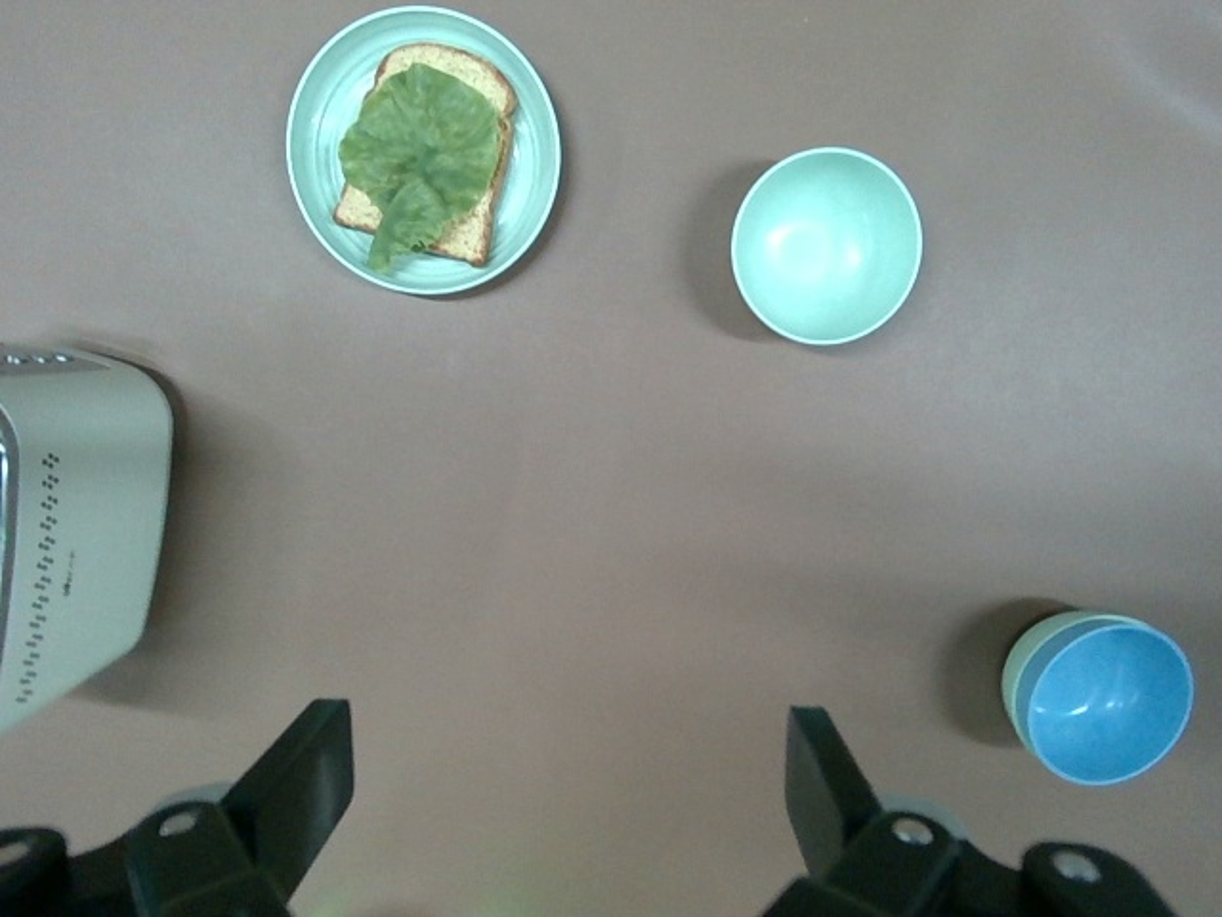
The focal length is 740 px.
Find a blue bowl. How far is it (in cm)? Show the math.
Position in the image: (1112, 700)
Edges: (1009, 653), (1178, 738)
Size in pixels = sqrt((1178 - 1009)^2 + (738 - 653)^2) = 189 px
Real size ≈ 13.9 cm
Depth = focal length * real size / size in pixels = 740 * 13.9 / 189 = 54.4 cm
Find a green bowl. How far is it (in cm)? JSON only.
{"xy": [1012, 673], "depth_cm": 58.6}
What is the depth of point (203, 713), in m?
0.632
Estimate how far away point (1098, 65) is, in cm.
55.1
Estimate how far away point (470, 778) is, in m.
0.643
